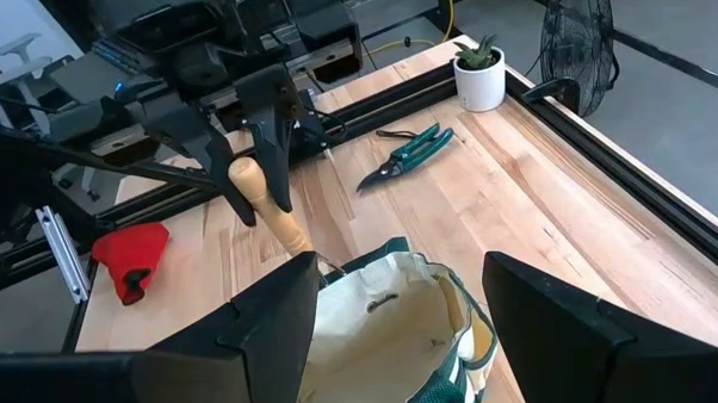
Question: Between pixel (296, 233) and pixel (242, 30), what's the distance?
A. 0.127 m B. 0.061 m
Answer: A

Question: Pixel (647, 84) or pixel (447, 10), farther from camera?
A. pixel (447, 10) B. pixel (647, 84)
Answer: A

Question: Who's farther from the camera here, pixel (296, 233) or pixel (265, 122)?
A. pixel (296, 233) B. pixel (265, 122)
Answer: A

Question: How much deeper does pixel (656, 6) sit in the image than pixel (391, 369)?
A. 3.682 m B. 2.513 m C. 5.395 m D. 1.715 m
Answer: D

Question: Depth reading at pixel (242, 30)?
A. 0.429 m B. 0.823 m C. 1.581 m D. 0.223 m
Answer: D

